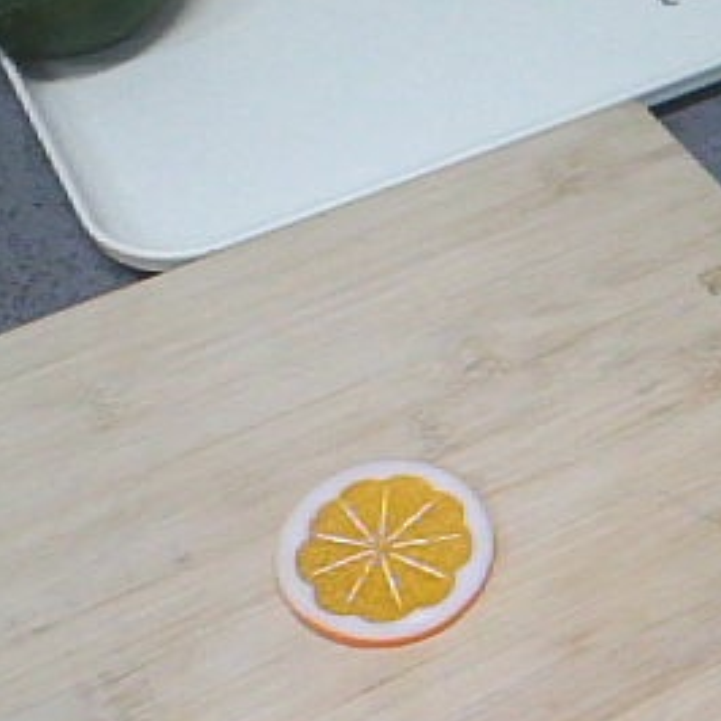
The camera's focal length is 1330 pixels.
Q: Planning a pinch grasp on the orange slice: how wide is it?
A: 56 millimetres
Q: From this vantage point, how far off is the orange slice?
A: 349 millimetres
